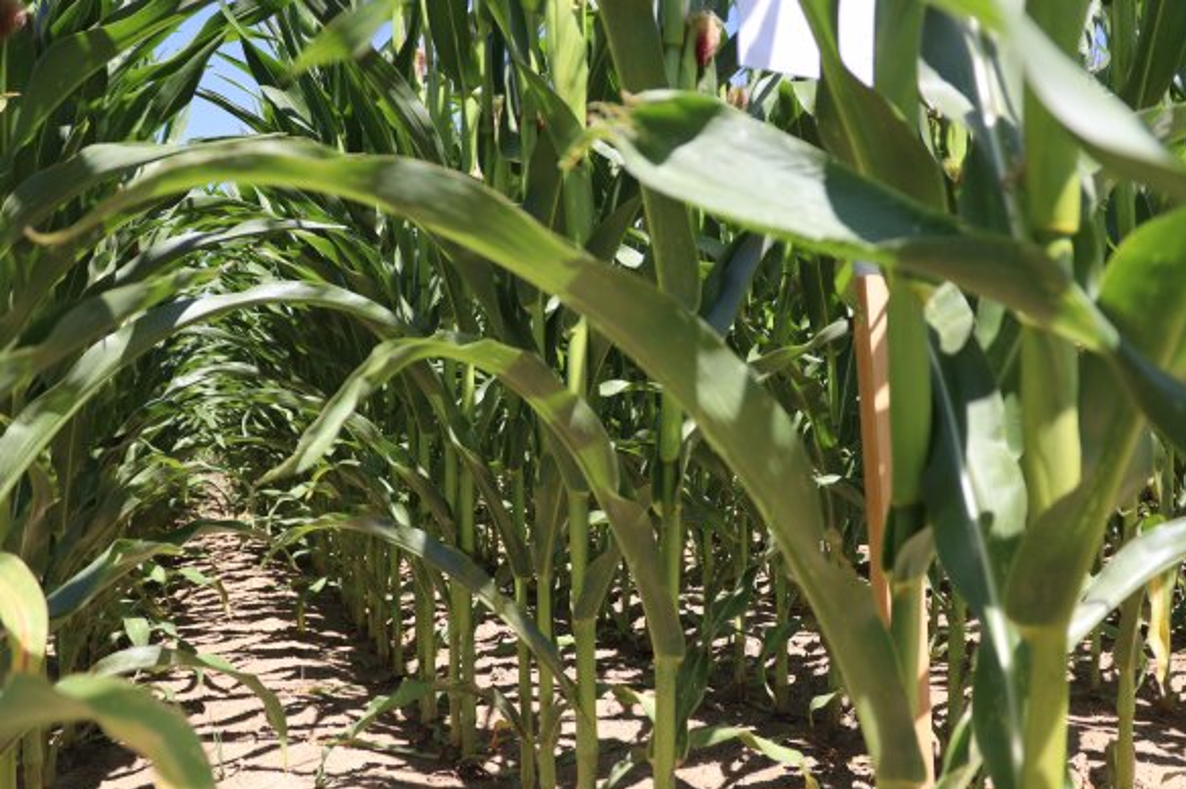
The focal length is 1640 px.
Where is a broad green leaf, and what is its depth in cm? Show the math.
Location: (643, 344)
Edge pixels: (253, 141), (920, 767)
Apparent size = √((920 - 253)² + (767 - 141)²) = 915 px
Physical size ≈ 53.2 cm
Depth = focal length · physical size / apparent size = 1640 · 53.2 / 915 = 95.4 cm
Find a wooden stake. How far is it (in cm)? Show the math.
Location: (883, 464)
Edge pixels: (859, 265), (928, 781)
Apparent size = √((928 - 859)² + (781 - 265)²) = 521 px
Physical size ≈ 39.3 cm
Depth = focal length · physical size / apparent size = 1640 · 39.3 / 521 = 123.7 cm
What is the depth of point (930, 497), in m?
1.046
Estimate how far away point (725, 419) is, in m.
0.964
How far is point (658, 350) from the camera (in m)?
0.953
